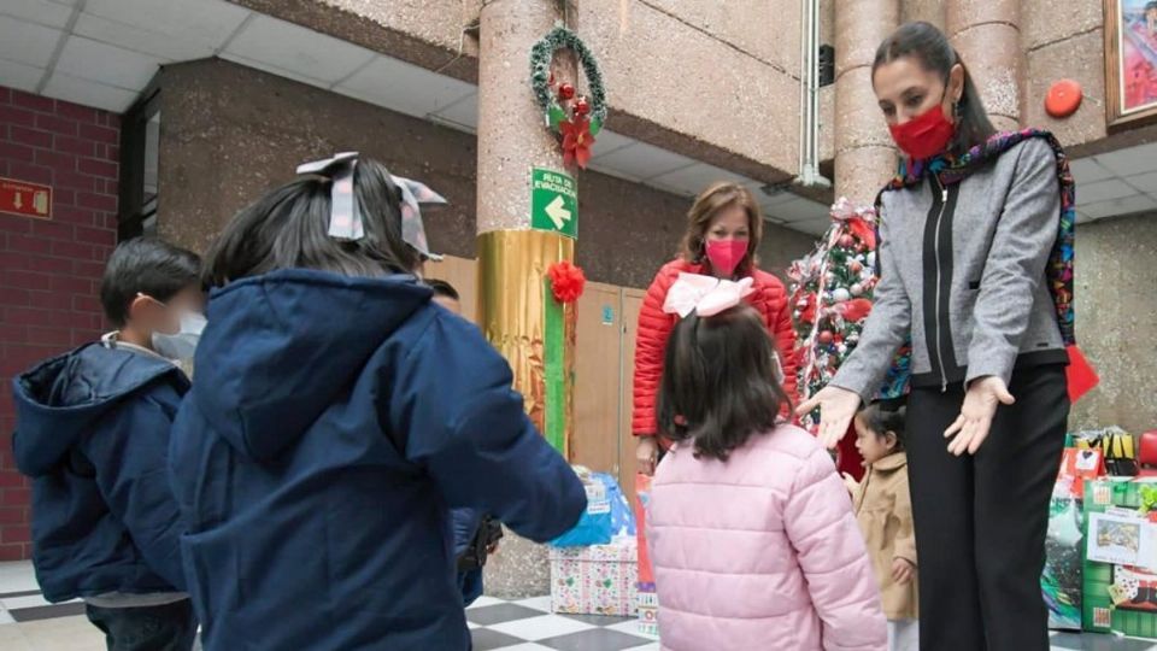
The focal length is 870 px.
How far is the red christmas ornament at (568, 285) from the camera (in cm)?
380.3
